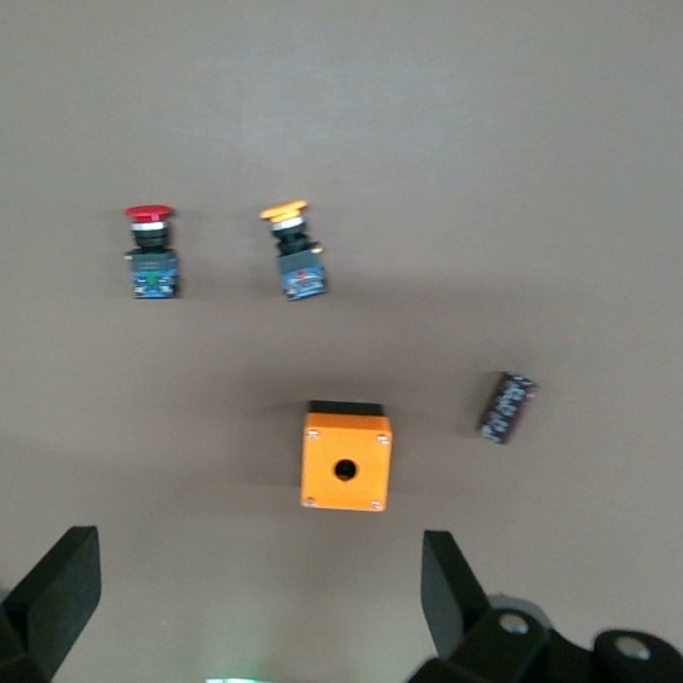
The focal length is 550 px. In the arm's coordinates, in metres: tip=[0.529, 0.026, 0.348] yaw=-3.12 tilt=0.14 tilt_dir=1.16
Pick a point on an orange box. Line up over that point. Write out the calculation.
Orange box: pixel (347, 434)
Spot straight below the gripper: (309, 315)
Error right in the image ≈ 0.034 m
Error up in the image ≈ -0.092 m
Image right, in the arm's axes = (cos(yaw), sin(yaw)) = (cos(-3.12), sin(-3.12)) = (-1.000, -0.022)
Image up, in the arm's axes = (-sin(yaw), cos(yaw)) = (0.022, -1.000)
Move = error right × image right + error up × image up = 0.034 × (-1.000, -0.022) + (-0.092) × (0.022, -1.000) = (-0.036, 0.091) m
Goal = tip + move = (0.529, 0.026) + (-0.036, 0.091) = (0.493, 0.117) m
Length of the move = √((-0.036)² + 0.091²) = 0.098 m
Lined up already (within 0.02 m)? 0.098 ≥ 0.02, so no
